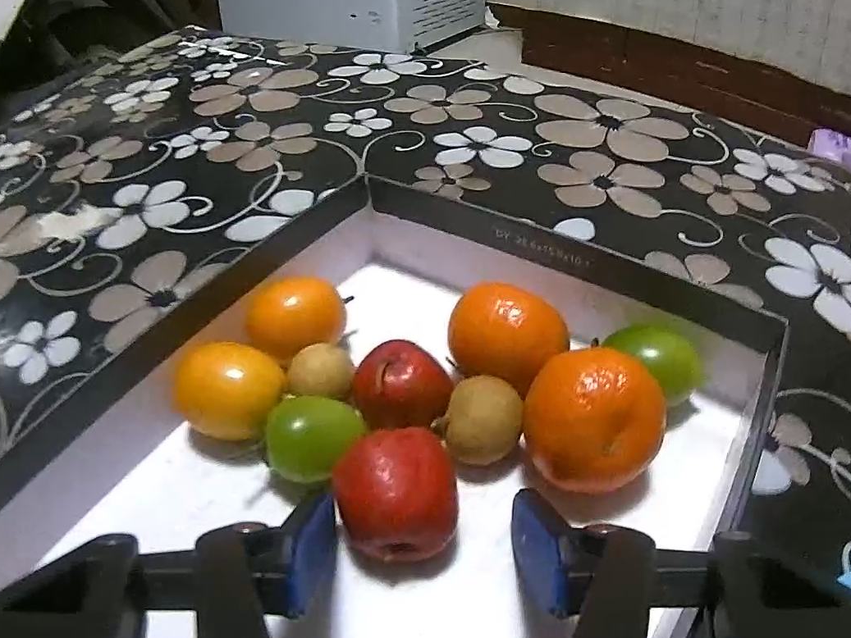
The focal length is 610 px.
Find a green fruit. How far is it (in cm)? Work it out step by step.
Pixel: (308, 431)
Endpoints: (276, 472), (337, 400)
Apparent span = sqrt((337 - 276)**2 + (472 - 400)**2) = 94 px
True span ~ 2.8 cm
Distance = focal length * true span / apparent span = 610 * 2.8 / 94 = 18.2 cm
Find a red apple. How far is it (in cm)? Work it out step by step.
Pixel: (395, 484)
Endpoints: (389, 430), (401, 562)
Apparent span = sqrt((401 - 389)**2 + (562 - 430)**2) = 133 px
True span ~ 3.5 cm
Distance = focal length * true span / apparent span = 610 * 3.5 / 133 = 16.1 cm
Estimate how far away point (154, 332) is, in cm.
18.4
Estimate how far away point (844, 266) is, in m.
0.262
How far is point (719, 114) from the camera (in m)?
1.424
